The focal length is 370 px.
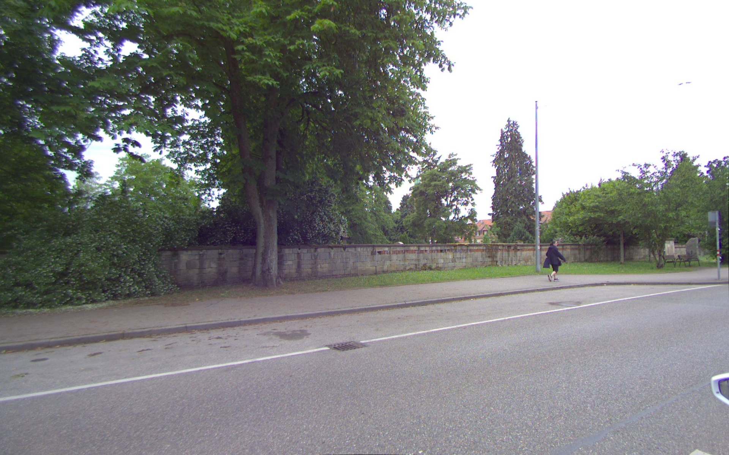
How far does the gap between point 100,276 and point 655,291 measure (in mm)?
15679

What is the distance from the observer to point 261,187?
12.5 metres

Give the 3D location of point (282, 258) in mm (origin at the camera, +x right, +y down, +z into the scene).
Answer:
(-3295, 1058, 14562)

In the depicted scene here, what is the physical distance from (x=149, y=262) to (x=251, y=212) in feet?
10.7

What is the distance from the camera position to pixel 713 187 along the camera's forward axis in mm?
25604

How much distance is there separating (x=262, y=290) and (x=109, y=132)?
21.6ft

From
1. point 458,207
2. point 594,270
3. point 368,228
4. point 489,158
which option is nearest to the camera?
point 594,270

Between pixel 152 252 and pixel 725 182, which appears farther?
pixel 725 182

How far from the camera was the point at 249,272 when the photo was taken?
12354 mm

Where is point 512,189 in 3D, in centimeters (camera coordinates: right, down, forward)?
(2108, -569, 5431)

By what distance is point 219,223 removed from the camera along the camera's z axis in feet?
47.7

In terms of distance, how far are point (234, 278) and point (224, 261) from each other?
69 cm

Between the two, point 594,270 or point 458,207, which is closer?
point 594,270

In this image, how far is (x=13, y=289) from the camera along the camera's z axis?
28.2ft

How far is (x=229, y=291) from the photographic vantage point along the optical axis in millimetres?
10807

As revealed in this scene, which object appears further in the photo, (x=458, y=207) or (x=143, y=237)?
(x=458, y=207)

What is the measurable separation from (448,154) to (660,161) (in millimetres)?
36027

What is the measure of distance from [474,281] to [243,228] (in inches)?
357

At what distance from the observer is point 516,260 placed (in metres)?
22.8

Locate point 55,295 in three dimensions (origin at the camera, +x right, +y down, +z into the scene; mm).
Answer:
(-7334, 1489, 8782)

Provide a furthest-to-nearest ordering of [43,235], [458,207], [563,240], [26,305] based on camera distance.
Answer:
[458,207]
[563,240]
[43,235]
[26,305]

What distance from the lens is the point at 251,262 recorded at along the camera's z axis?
12.4m

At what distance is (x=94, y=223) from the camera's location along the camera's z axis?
9.48m
